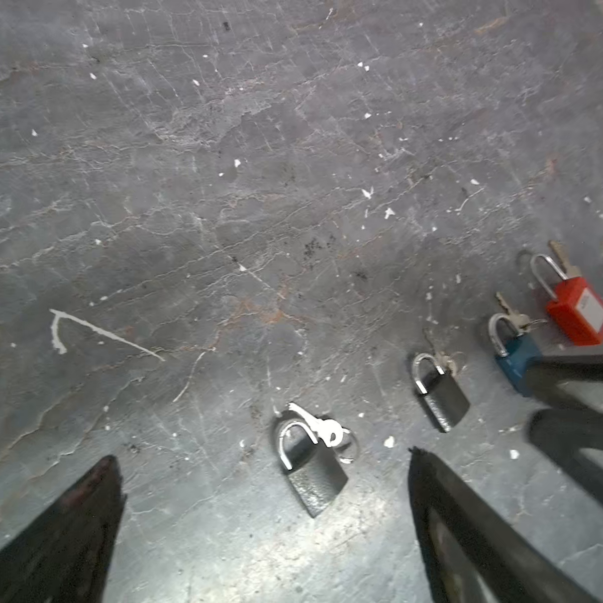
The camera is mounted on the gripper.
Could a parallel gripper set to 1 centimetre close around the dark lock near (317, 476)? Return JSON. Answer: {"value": false}
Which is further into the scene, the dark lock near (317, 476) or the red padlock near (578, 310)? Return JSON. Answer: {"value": "red padlock"}
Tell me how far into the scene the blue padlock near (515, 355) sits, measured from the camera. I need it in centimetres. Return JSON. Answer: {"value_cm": 27.3}
